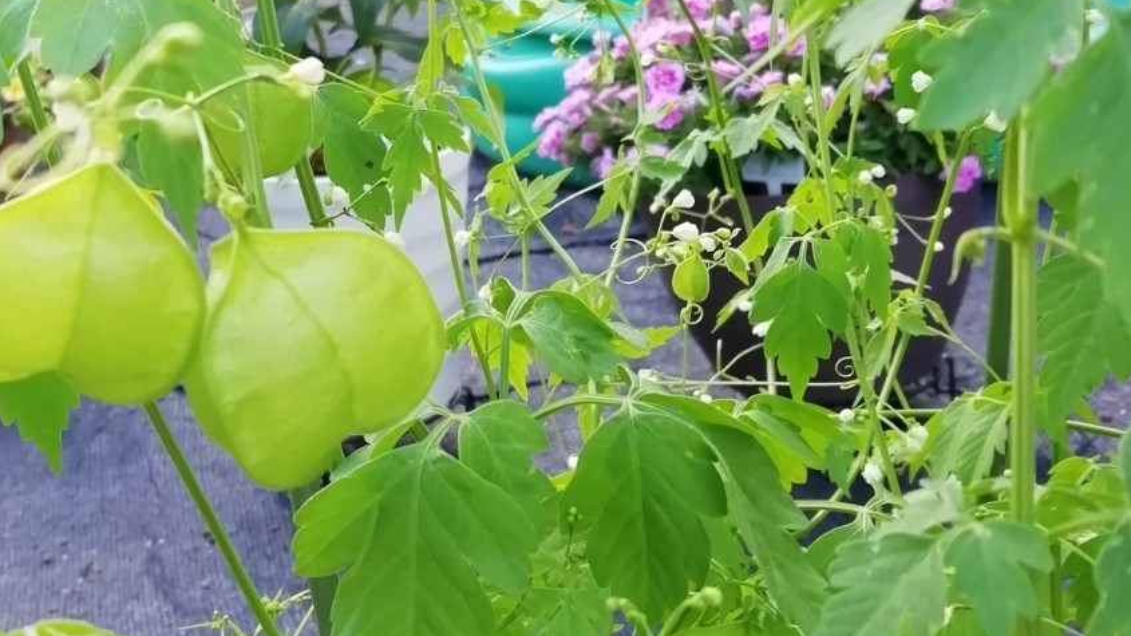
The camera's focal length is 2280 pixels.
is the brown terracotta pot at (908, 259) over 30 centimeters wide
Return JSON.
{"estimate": false}
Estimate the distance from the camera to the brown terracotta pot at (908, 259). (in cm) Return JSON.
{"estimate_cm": 166}
